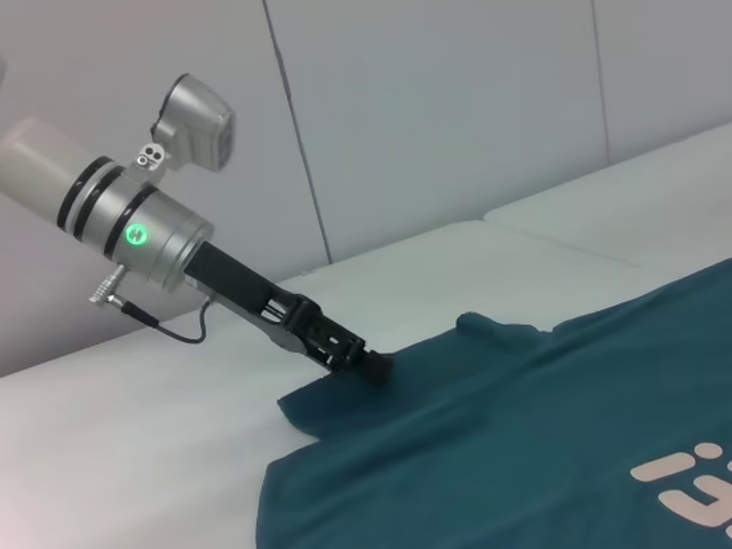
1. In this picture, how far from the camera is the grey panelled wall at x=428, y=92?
913 mm
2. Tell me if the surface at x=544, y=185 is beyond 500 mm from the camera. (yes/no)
yes
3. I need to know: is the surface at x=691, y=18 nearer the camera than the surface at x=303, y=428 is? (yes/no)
no
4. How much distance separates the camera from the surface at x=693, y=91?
1036 mm
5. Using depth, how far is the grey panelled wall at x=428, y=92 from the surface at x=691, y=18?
363 mm
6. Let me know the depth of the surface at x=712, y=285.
613 mm
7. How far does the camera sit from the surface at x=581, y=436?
462 mm
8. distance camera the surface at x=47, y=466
588 mm
